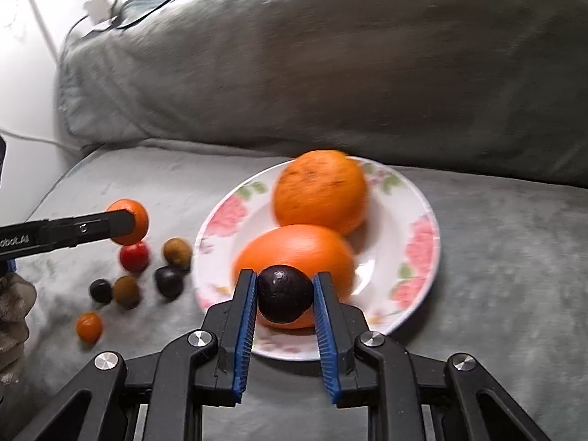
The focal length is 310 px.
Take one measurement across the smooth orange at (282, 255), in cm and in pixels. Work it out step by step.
Physical size ≈ 6.8 cm
Endpoints: (242, 250), (354, 266)
Size in the image = √((354 - 242)² + (266 - 250)²) = 113 px
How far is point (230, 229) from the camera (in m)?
0.25
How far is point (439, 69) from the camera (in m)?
0.21
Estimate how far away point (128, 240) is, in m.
0.20
